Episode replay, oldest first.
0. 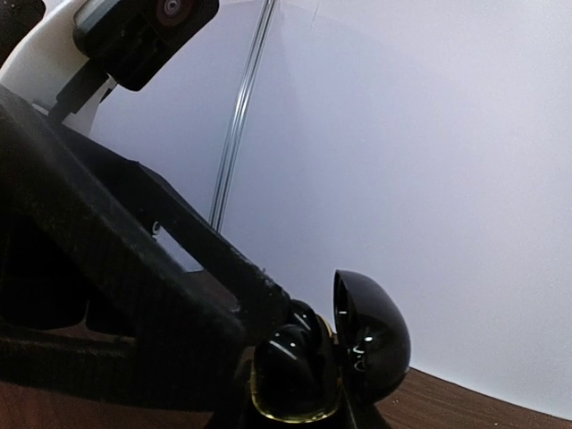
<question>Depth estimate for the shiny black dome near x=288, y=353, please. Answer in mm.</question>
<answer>~68 mm</answer>
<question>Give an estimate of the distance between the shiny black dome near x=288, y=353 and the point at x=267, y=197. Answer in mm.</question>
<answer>~776 mm</answer>
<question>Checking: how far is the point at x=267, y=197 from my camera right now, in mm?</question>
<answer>~838 mm</answer>
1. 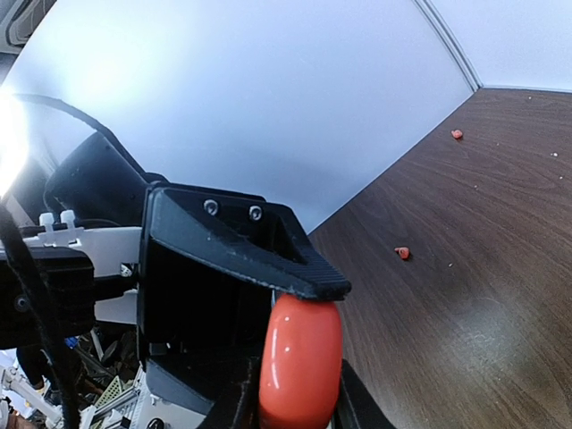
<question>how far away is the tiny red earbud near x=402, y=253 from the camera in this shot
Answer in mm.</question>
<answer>~427 mm</answer>
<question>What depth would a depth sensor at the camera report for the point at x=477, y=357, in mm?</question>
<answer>~235 mm</answer>
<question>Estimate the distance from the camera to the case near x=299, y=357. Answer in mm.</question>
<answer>~63 mm</answer>
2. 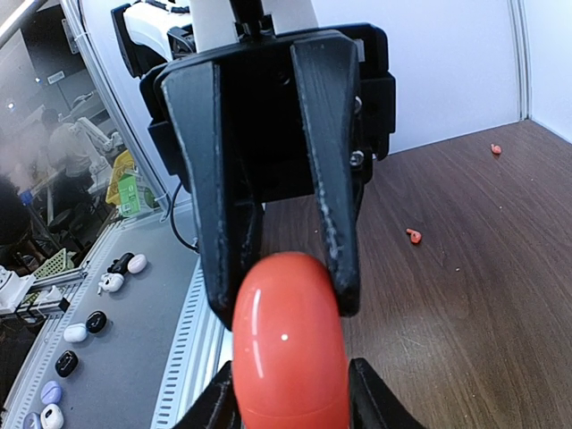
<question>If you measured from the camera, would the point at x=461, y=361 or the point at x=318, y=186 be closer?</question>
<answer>the point at x=318, y=186</answer>
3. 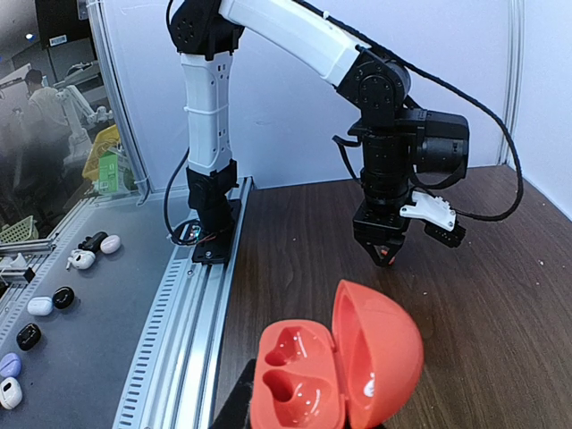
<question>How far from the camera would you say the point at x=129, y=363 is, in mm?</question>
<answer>~345 mm</answer>
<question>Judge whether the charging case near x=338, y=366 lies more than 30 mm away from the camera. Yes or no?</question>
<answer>yes</answer>
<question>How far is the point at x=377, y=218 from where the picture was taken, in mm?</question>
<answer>~370 mm</answer>
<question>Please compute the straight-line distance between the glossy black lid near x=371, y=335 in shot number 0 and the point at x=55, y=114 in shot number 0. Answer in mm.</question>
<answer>~116 mm</answer>
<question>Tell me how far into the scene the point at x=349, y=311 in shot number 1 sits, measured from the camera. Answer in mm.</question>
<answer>~426 mm</answer>
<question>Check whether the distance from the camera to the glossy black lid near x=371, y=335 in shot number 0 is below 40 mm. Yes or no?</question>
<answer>no</answer>
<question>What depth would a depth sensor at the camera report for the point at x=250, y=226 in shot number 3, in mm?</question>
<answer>~591 mm</answer>
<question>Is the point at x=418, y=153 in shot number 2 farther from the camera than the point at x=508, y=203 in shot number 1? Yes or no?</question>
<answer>yes</answer>
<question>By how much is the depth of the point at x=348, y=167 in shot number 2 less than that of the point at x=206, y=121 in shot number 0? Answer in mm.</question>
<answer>755 mm</answer>
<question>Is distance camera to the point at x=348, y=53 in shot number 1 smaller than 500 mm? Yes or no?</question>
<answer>no</answer>
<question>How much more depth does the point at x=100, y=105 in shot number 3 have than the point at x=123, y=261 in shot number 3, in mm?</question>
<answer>~504 mm</answer>
